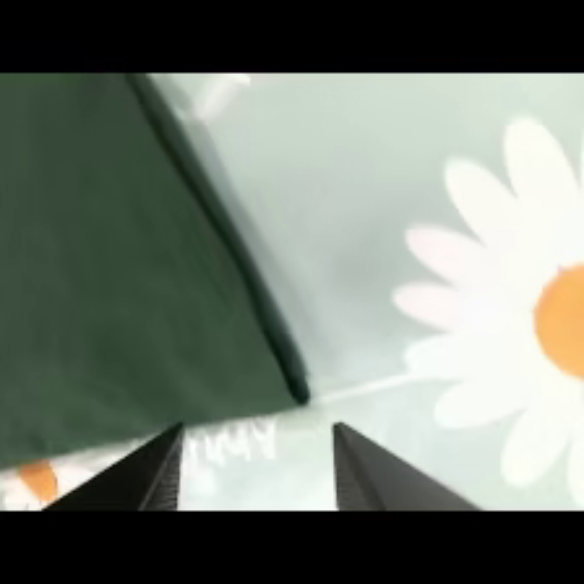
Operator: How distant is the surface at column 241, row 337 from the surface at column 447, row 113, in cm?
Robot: 11.5
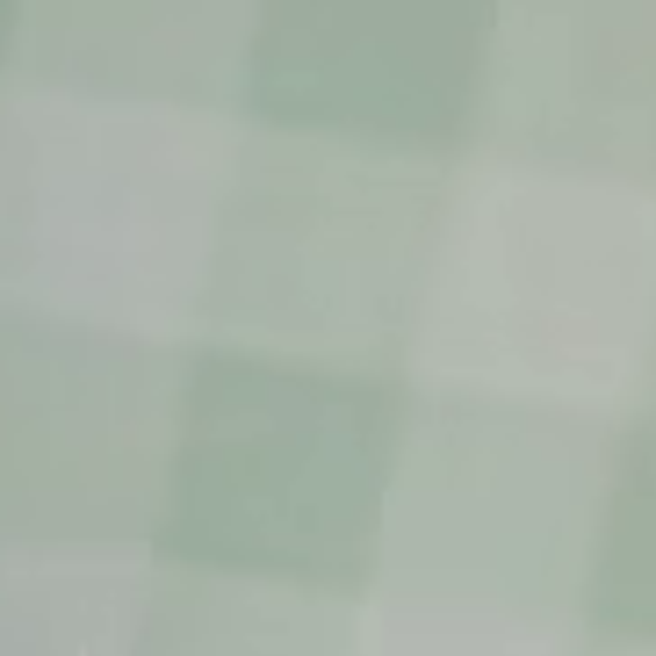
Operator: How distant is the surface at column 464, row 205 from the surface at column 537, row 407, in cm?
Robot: 4.1
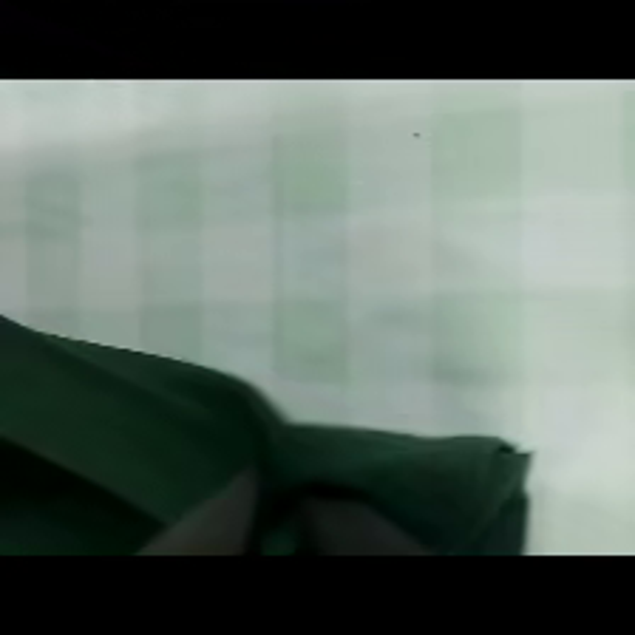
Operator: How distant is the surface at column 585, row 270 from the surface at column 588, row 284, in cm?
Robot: 0.6
